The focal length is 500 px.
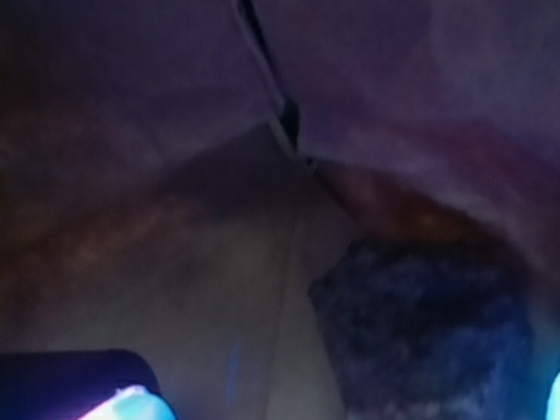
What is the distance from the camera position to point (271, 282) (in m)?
0.095

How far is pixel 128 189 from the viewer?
0.314 ft

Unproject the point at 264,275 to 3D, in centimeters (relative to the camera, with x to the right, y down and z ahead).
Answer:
(-0.3, 1.2, 9.6)

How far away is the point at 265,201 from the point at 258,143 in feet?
0.040

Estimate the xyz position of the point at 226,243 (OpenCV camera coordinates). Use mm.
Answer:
(-11, 7, 100)

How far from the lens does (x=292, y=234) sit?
0.323ft

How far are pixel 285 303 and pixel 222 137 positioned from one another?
33 millimetres

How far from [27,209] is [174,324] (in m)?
0.034

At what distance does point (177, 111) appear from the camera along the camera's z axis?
3.47 inches

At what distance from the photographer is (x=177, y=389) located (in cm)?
8.9

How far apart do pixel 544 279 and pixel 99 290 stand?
8.3 centimetres

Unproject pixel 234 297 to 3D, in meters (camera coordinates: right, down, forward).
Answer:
(-0.009, 0.017, 0.095)

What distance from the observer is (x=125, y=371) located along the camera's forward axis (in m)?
0.069

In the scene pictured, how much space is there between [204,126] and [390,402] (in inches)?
2.25

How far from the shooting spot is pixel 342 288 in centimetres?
8.6

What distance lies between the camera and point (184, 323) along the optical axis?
0.094 m

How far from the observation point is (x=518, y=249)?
0.082m

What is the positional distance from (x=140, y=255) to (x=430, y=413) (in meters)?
0.062
